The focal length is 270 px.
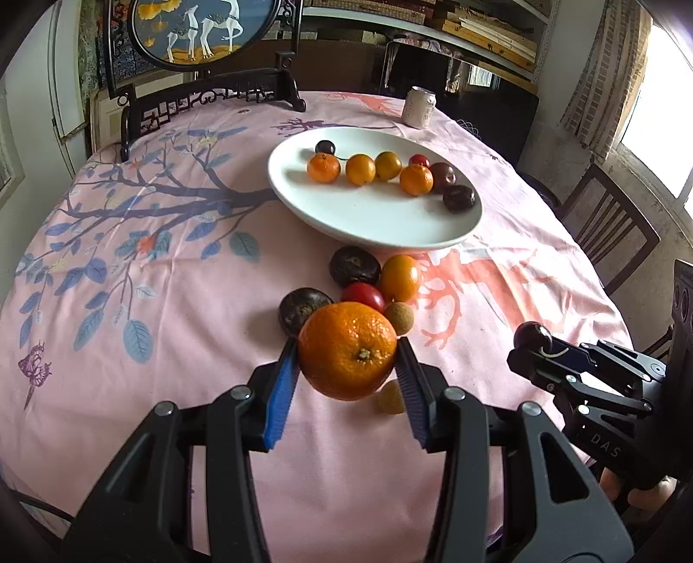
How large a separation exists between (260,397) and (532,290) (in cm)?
29.6

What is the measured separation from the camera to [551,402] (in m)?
0.16

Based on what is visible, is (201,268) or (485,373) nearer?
(485,373)

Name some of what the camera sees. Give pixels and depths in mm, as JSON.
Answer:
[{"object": "mandarin", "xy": [348, 350], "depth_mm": 101}]

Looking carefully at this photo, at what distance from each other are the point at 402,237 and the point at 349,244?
0.06 meters

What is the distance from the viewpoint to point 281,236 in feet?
0.80

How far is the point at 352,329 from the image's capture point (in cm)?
10.6

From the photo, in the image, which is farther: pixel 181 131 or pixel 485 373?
pixel 181 131

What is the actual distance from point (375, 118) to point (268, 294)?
1.545 feet

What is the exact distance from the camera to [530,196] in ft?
1.25

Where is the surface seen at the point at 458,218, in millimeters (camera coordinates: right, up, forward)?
(131, 67, 289)

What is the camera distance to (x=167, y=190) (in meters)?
0.27

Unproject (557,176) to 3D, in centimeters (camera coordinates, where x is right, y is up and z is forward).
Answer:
(122.5, 57.2, 111.0)

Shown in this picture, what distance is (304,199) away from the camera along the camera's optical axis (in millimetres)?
270

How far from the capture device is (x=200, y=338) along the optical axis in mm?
170

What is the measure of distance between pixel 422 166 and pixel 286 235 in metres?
0.18

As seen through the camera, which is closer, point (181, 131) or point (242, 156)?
point (242, 156)

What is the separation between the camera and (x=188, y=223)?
0.780 ft
